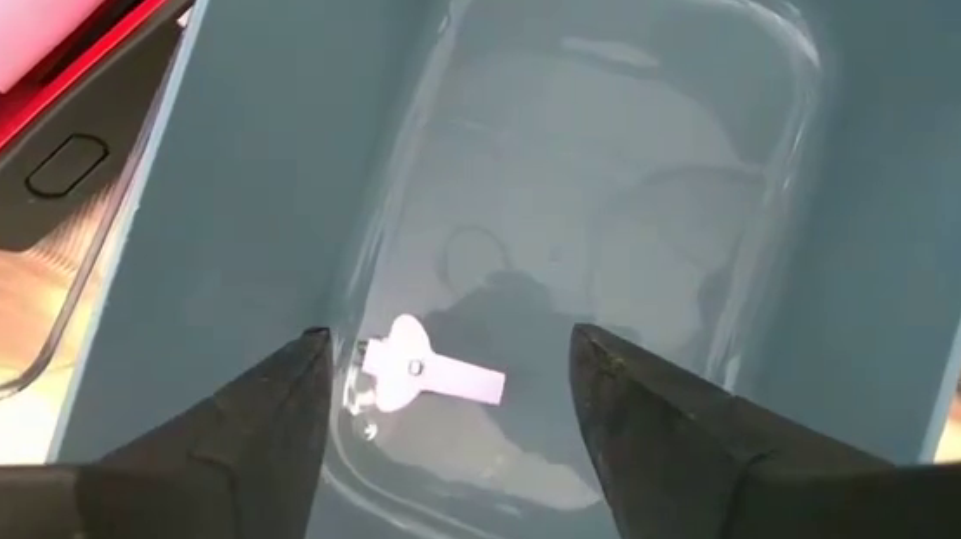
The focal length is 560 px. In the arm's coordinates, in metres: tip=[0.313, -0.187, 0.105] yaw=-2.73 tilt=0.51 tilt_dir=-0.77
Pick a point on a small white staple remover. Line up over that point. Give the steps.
Small white staple remover: at (425, 373)
Where the gripper would land: (491, 334)
Offset right in the picture ≈ -0.022 m
Offset up in the picture ≈ -0.012 m
Picture right, in the arm's axes = (cos(yaw), sin(yaw)) = (cos(-2.73), sin(-2.73)) = (-0.916, -0.400)
Picture up, in the arm's axes = (-sin(yaw), cos(yaw)) = (0.400, -0.916)
Move = offset right × picture right + offset up × picture up = -0.022 × (-0.916, -0.400) + (-0.012) × (0.400, -0.916) = (0.015, 0.020) m
New position = tip + move = (0.313, -0.187) + (0.015, 0.020) = (0.328, -0.167) m
Distance to move = √(0.015² + 0.020²) = 0.025 m
Lined up to begin with (within 0.02 m)? 0.025 ≥ 0.02, so no
